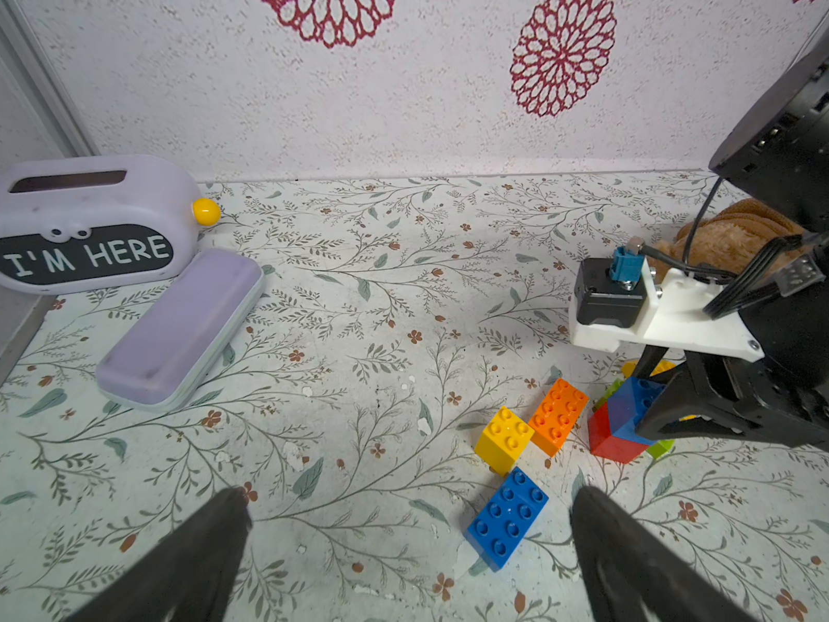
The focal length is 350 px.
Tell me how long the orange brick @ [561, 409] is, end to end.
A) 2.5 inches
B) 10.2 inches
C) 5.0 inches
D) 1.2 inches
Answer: A)
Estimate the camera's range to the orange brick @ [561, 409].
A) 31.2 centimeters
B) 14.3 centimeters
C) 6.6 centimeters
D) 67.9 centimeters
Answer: A)
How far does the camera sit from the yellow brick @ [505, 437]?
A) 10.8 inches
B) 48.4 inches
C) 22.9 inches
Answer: A)
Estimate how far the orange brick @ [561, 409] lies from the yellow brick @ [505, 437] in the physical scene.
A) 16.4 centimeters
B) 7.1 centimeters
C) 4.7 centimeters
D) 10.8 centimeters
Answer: B)
